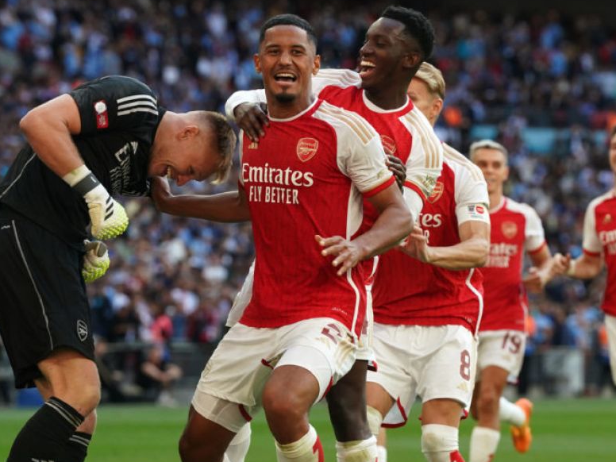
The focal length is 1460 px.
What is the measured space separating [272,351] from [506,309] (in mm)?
5465

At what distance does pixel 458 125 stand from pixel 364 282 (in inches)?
1184

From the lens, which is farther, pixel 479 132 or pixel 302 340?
pixel 479 132

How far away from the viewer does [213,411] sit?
7.29 meters

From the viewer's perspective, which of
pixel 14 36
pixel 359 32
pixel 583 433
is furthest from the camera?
pixel 359 32

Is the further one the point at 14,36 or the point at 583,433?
the point at 14,36

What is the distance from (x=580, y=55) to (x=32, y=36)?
17.4 metres

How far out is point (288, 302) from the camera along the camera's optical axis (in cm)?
716

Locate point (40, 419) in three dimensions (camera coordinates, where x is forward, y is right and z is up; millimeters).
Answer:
(6826, -1254, -882)

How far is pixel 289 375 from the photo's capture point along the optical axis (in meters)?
6.86

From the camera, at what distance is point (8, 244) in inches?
277

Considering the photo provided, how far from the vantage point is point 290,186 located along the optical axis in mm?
7152

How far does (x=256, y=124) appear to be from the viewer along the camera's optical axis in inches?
285

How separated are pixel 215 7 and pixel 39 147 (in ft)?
105

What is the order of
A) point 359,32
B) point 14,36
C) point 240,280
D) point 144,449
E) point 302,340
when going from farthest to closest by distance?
point 359,32 → point 14,36 → point 240,280 → point 144,449 → point 302,340

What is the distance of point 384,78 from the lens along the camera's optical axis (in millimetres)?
7892

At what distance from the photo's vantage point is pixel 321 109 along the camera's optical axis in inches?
286

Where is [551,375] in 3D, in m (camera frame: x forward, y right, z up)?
(28.31, 4.73, -2.82)

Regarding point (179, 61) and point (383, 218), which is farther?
point (179, 61)

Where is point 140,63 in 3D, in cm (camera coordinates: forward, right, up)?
(3436, -396, 394)

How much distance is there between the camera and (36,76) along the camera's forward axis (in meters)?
32.1

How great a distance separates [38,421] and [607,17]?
41.5m

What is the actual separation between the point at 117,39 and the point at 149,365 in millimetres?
13243
